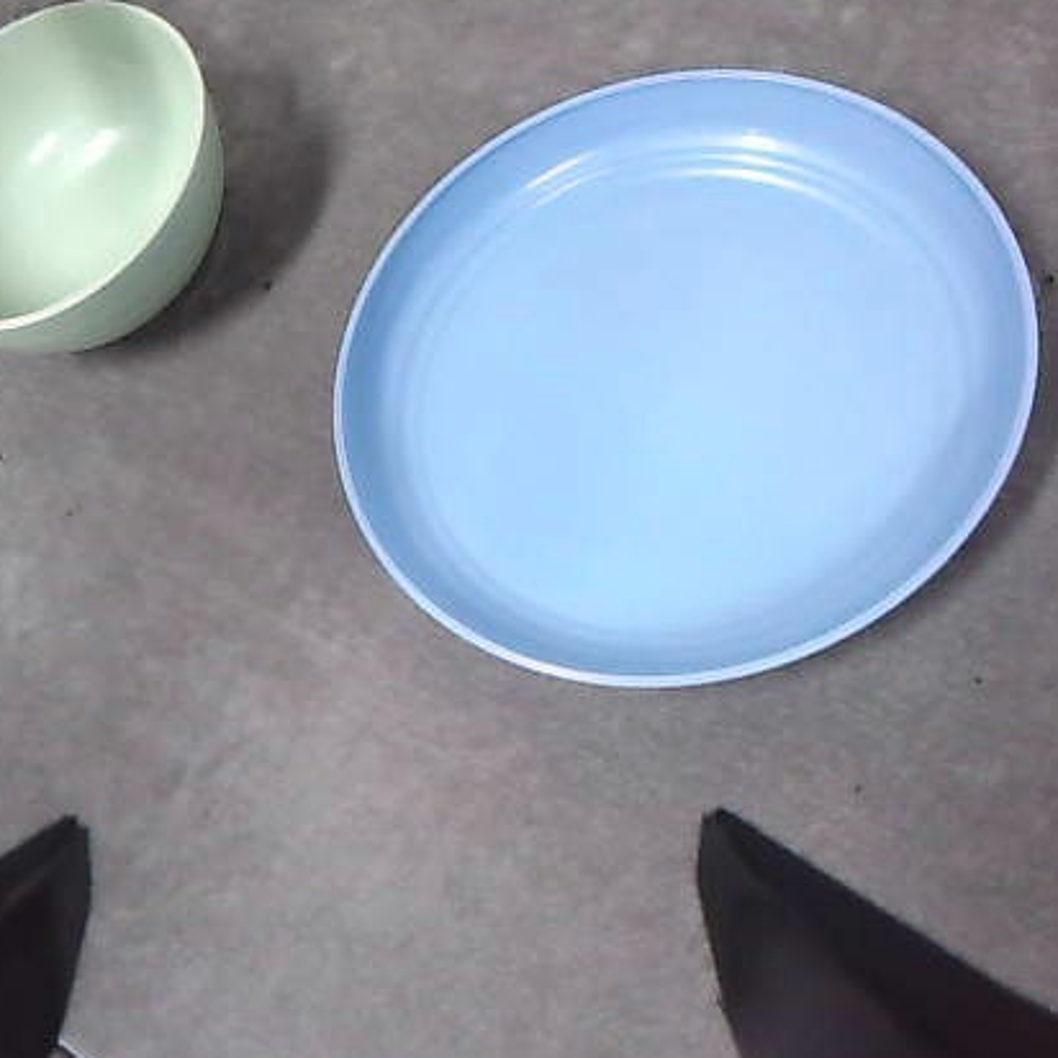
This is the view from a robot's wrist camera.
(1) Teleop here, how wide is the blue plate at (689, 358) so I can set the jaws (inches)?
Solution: 7.7 in, roughly.
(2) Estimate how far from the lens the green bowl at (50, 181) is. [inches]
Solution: Its depth is about 18.2 in.
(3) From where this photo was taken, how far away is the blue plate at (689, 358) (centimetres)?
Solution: Somewhere near 35.9 cm.
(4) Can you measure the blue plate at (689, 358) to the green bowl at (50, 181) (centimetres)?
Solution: They're about 26.5 cm apart.
